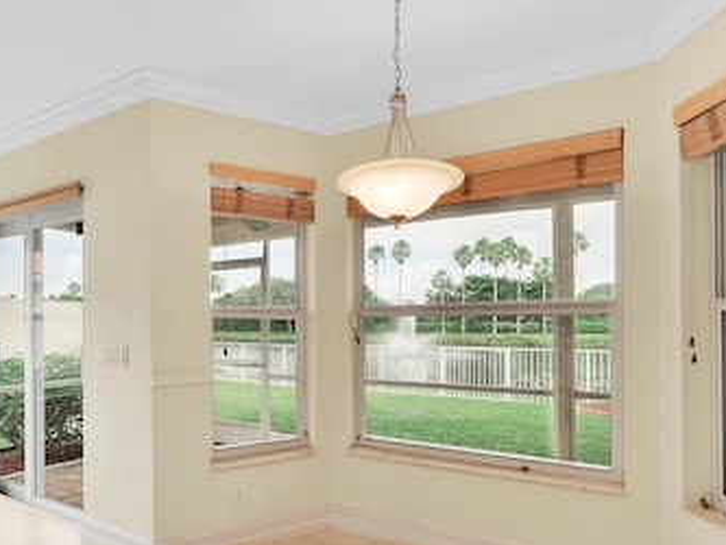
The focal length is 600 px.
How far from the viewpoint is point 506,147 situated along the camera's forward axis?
332cm

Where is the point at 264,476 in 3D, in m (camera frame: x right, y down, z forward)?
(-0.59, 1.21, 3.42)

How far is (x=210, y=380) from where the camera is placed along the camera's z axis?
3.25 metres

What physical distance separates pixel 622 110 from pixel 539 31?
558 millimetres

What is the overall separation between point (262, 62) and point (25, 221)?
218 centimetres

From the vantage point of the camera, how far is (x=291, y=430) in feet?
12.1

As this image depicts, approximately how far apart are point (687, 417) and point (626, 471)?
17.4 inches

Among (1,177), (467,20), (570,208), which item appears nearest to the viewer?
(467,20)

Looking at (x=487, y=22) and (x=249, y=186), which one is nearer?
(x=487, y=22)

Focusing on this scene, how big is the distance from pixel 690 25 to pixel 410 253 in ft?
5.44

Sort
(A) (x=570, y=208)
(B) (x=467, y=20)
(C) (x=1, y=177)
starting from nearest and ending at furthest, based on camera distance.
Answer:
(B) (x=467, y=20) < (A) (x=570, y=208) < (C) (x=1, y=177)

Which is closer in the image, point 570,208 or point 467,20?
point 467,20

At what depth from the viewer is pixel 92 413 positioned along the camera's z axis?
10.7 feet

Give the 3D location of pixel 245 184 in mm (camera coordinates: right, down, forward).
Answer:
(-717, -513, 3544)

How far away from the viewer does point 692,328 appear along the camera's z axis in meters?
2.73

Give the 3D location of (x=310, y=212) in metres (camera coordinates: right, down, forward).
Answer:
(-0.35, -0.36, 3.78)

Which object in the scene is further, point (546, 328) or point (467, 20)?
point (546, 328)

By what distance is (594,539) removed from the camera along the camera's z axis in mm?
2966

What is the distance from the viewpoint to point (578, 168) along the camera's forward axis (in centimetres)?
312

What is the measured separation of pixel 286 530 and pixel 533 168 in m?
2.46

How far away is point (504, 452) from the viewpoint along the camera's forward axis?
333 centimetres

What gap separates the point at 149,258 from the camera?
308cm

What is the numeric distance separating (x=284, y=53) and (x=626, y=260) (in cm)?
191
